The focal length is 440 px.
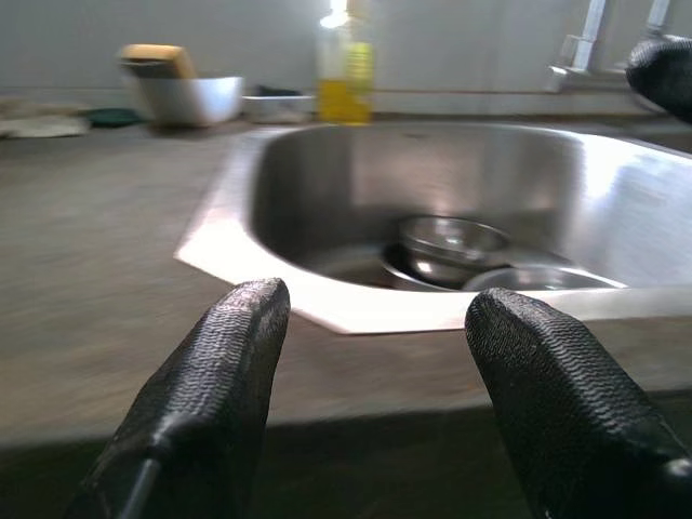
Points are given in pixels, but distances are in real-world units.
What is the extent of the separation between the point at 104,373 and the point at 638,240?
55.2cm

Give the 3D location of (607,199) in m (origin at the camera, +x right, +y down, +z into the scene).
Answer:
(0.318, -0.075, 0.539)

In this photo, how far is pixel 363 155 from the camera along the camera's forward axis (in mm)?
597

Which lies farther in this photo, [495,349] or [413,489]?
[413,489]

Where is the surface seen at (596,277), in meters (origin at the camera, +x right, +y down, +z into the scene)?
(0.313, 0.022, 0.555)

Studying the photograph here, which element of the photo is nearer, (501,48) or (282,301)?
(282,301)

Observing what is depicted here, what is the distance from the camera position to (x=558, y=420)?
0.065m

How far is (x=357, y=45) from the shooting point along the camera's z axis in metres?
0.545

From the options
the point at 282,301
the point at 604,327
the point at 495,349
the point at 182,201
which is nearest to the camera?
the point at 495,349

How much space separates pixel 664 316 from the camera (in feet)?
0.558

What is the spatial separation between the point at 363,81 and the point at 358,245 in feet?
0.713

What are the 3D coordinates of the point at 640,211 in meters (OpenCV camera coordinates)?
(0.333, -0.056, 0.499)

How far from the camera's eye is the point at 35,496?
11.3 cm

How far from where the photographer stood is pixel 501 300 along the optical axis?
3.52 inches

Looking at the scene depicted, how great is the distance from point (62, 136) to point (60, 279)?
0.365 metres

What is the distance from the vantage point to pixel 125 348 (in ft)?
0.481

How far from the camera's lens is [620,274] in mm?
526

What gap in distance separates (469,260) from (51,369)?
484mm

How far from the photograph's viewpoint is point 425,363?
0.141 m

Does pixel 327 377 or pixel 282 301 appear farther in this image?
pixel 327 377

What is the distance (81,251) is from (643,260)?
543 millimetres

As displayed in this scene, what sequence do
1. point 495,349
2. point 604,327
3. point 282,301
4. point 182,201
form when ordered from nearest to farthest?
point 495,349 → point 282,301 → point 604,327 → point 182,201

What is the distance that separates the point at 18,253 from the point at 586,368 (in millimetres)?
248
